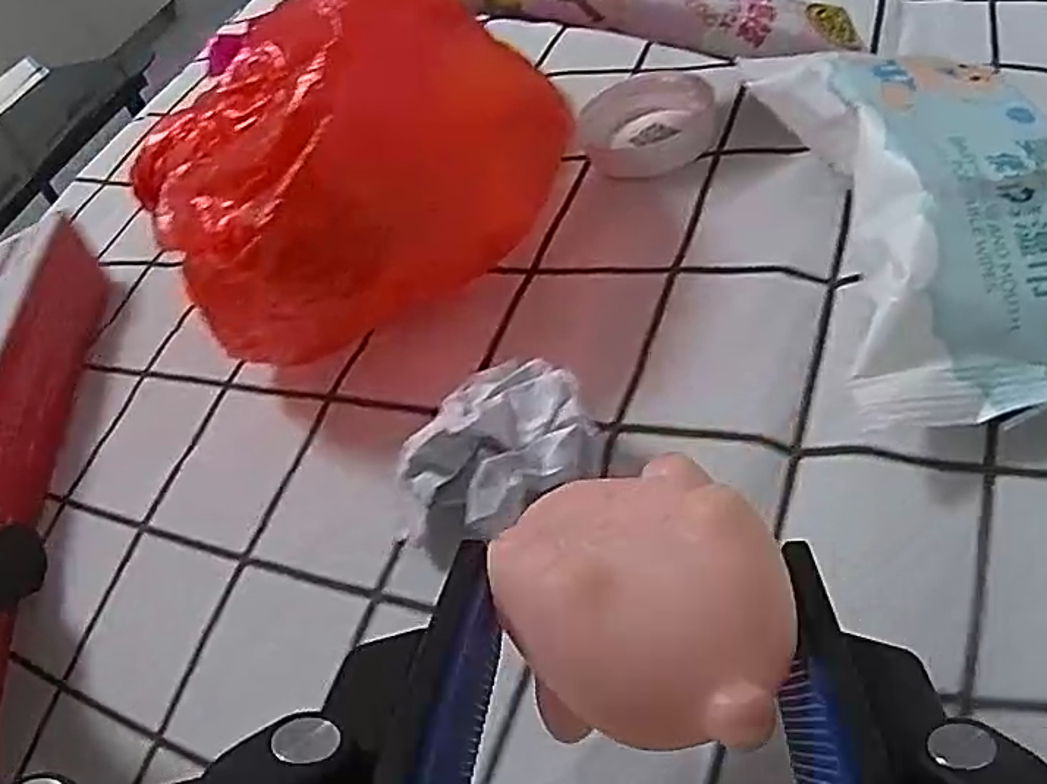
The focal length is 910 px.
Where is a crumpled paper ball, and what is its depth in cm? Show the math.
Location: (503, 453)
Edge pixels: (413, 502), (580, 396)
Size in pixels = √((580 - 413)² + (502 - 396)²) = 198 px
Real size ≈ 3.7 cm
Depth = focal length × real size / size in pixels = 910 × 3.7 / 198 = 17.0 cm
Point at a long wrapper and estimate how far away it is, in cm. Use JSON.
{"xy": [643, 6], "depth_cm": 21.8}
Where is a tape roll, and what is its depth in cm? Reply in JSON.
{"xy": [650, 123], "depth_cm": 26.0}
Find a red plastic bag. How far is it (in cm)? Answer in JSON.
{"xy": [364, 160], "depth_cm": 17.4}
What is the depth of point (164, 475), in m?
0.215
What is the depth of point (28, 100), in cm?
151.9
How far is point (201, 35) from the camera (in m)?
2.555
